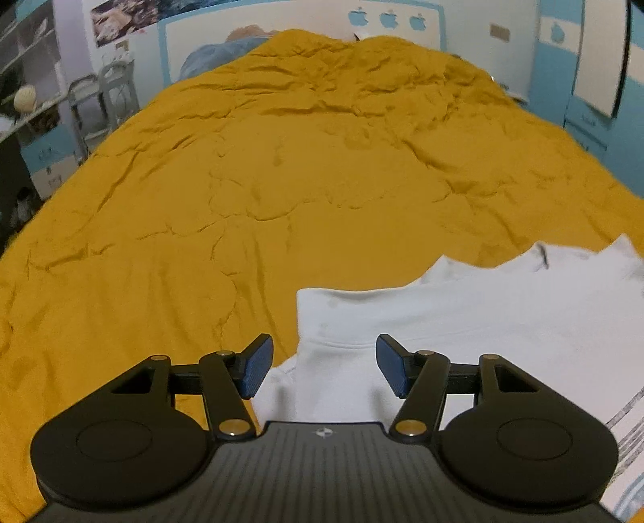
### Does the camera see pixel (x=335, y=279) from a shorter distance than the blue pillow seen at (x=217, y=52)?
Yes

### How far does pixel (x=355, y=267) lie from the point of view of this shot? Answer in meters. Reply in plain English.
Looking through the camera, pixel (x=355, y=267) is about 0.287 m away.

### Where along the depth axis is pixel (x=566, y=207), counting from the camera? Answer in meters. Reply in plain English.
Pixel (x=566, y=207) is at a depth of 0.360 m.

### What's the distance from my viewpoint to the mustard-yellow bedspread seen at (x=281, y=181)? Answer in meters. Reply in plain English.
In camera coordinates, the mustard-yellow bedspread seen at (x=281, y=181) has a depth of 0.413 m.

### Please tell me the depth of pixel (x=554, y=152) as seen from the camera. Answer in meters. Reply in plain English.
The range from the camera to pixel (x=554, y=152) is 0.534 m.

### Not the pixel distance, the real one: how far is the mustard-yellow bedspread seen at (x=281, y=181) from the blue pillow seen at (x=217, y=52)? Answer in meters. Reply in plain English.
distance from the mustard-yellow bedspread seen at (x=281, y=181) to the blue pillow seen at (x=217, y=52) is roughly 0.976 m

### What's the depth of pixel (x=462, y=218) in this frame? Answer in meters. Reply in plain English.
The camera's distance to pixel (x=462, y=218) comes out to 0.346 m.

